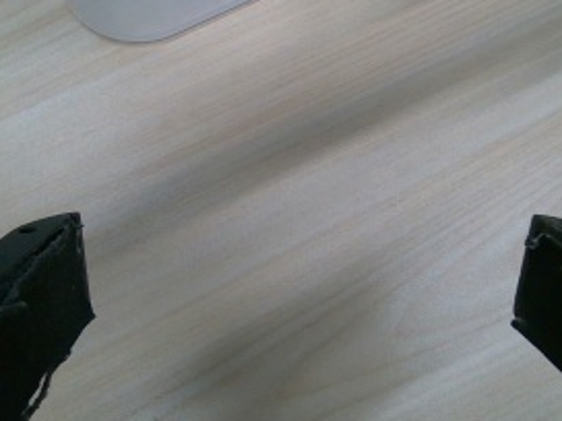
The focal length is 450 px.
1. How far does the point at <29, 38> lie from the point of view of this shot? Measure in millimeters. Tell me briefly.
I'd estimate 150 mm.
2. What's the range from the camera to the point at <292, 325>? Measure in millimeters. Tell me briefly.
139 mm.
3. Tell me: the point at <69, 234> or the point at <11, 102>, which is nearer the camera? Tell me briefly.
The closer one is the point at <69, 234>.
